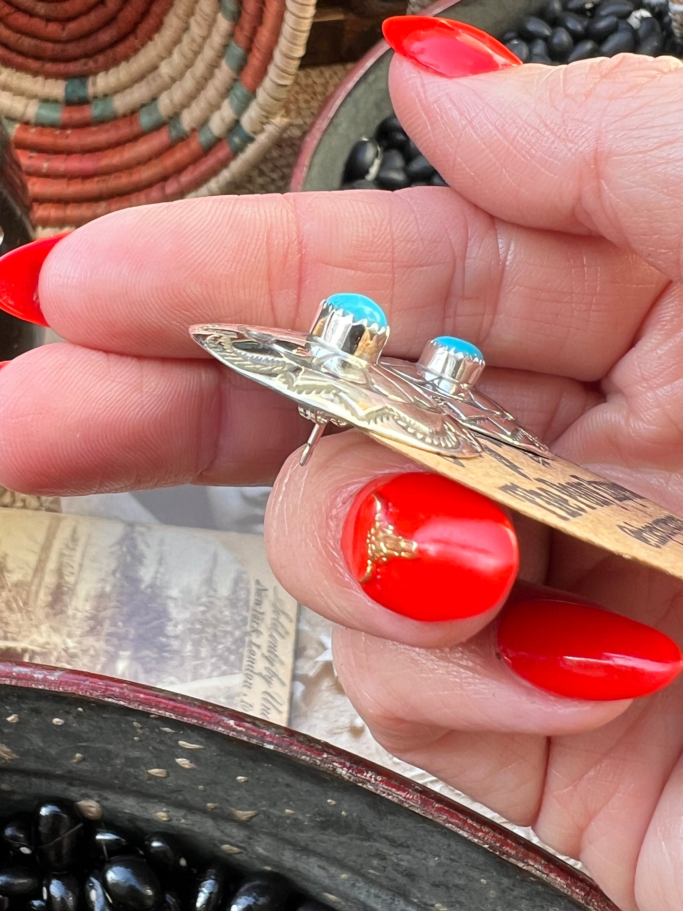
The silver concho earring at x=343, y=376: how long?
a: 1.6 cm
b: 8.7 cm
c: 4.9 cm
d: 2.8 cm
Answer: d
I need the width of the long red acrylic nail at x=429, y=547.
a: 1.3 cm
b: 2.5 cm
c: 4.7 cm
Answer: a
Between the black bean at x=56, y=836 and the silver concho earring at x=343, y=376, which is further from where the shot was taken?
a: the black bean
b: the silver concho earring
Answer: a
